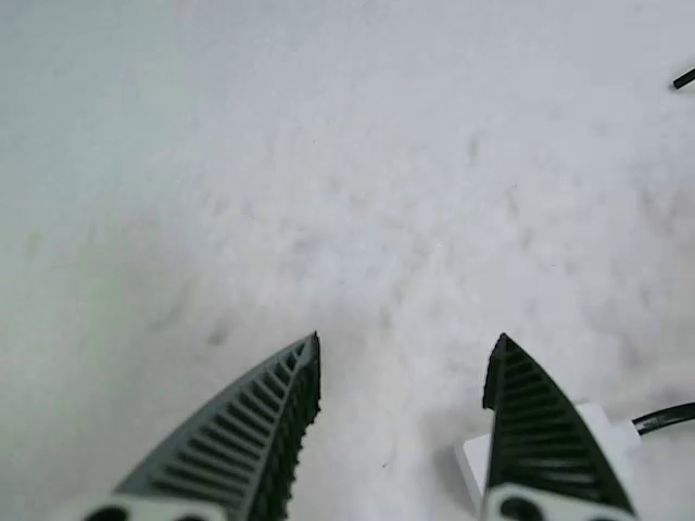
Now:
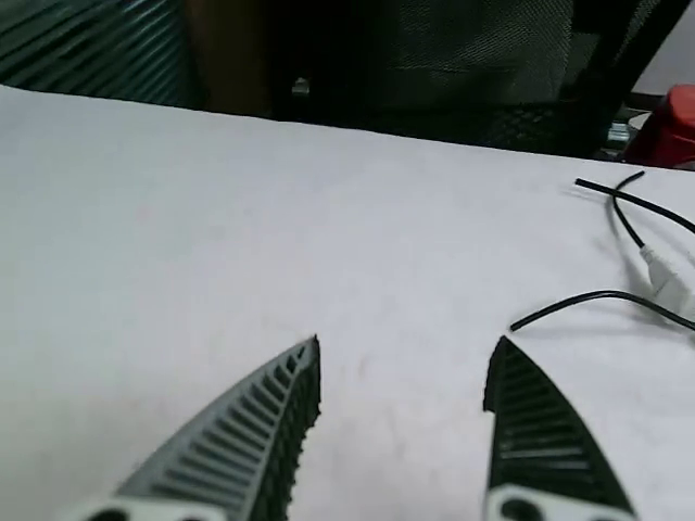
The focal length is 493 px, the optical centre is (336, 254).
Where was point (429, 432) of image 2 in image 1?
[580, 220]
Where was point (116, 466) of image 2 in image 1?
[214, 265]
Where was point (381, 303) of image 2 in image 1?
[514, 63]
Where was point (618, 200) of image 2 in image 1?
out of view
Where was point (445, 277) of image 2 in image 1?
[604, 20]
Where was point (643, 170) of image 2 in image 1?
out of view
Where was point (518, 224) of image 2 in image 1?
out of view
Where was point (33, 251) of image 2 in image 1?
[84, 36]
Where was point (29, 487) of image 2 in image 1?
[129, 289]
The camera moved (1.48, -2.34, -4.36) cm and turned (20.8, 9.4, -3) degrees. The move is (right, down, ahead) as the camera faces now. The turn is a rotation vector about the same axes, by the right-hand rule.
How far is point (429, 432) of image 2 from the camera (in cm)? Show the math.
In image 1: (580, 220)
Lens distortion: small
With the camera's turn undone = (580, 220) rotated by (-20.8, -9.4, 3) degrees = (491, 411)
Shift in x = 491 - 429 = 62 px
Pixels from centre = 491 - 336 = 155 px
Depth = (focal length × move right - pixels from centre × move ahead) / shift = (493 × 1.48 - 155 × (-4.36)) / 62 = (729.64 - (-675.8)) / 62 = 1405.44 / 62 = 22.7 cm
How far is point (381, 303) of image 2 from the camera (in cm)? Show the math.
In image 1: (514, 63)
Lens distortion: small
With the camera's turn undone = (514, 63) rotated by (-20.8, -9.4, 3) degrees = (422, 261)
Shift in y = 261 - 303 = -42 px
Pixels from centre = 261 - 254 = 7 px
Depth = (focal length × move down - pixels from centre × move ahead) / shift = (493 × (-2.34) - 7 × (-4.36)) / (-42) = (-1153.62 - (-30.52)) / (-42) = -1123.1 / (-42) = 26.7 cm
